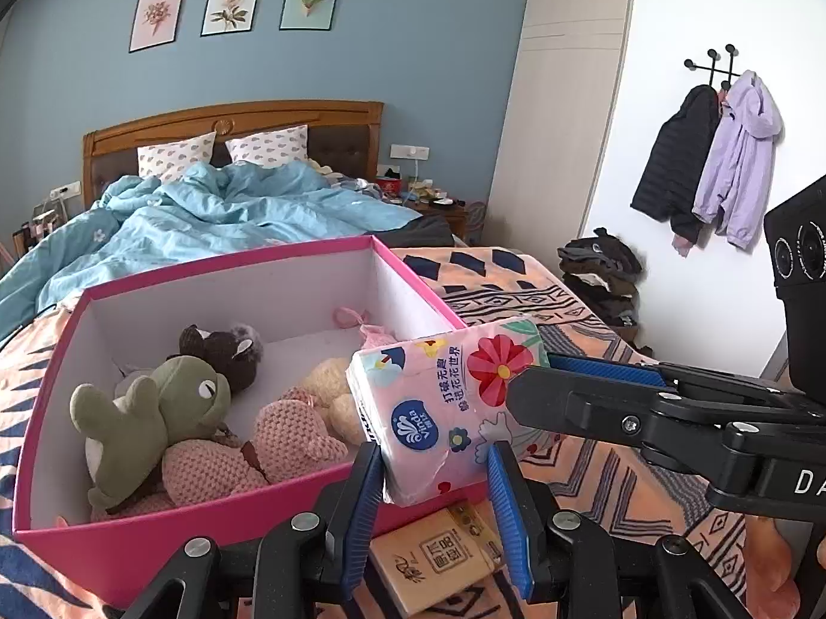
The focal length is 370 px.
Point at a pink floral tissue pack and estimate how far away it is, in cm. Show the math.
Location: (448, 404)
Endpoints: (438, 334), (481, 481)
Size in pixels = √((481 − 438)² + (481 − 334)²) = 153 px
Physical size ≈ 5.2 cm
Depth = focal length × physical size / size in pixels = 370 × 5.2 / 153 = 12.6 cm
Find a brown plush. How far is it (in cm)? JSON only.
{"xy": [226, 350], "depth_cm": 26.0}
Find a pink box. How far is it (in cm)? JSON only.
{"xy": [226, 272], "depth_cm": 28.2}
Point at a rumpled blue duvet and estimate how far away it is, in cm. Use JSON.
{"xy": [226, 212], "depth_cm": 94.9}
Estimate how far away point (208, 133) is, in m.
1.368
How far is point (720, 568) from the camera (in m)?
0.213
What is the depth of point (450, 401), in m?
0.121
